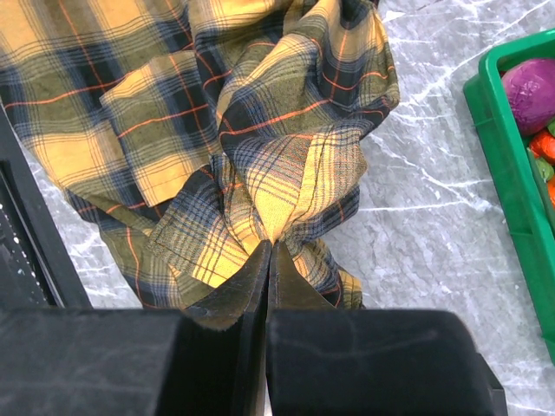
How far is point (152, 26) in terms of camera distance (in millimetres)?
335

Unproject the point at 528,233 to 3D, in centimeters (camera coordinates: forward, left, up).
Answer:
(34.6, -25.0, -2.8)

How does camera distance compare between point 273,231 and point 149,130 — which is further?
point 149,130

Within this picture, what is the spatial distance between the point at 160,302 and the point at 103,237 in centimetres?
8.5

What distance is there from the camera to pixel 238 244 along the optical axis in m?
0.17

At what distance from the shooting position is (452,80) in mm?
378

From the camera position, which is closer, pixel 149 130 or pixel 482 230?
pixel 149 130

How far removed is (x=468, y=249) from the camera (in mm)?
381

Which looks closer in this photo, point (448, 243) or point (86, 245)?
point (86, 245)

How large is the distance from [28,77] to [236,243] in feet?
0.99

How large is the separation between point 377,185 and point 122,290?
0.963ft

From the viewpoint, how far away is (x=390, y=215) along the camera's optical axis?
1.227ft

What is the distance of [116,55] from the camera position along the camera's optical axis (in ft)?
1.09

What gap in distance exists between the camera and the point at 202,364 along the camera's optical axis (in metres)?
0.04

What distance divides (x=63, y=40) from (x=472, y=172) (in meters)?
0.44

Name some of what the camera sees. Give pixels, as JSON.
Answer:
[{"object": "garment", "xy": [286, 173]}]

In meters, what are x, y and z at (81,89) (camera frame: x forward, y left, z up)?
(0.328, 0.197, 0.113)

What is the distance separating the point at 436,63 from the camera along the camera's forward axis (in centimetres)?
37.6
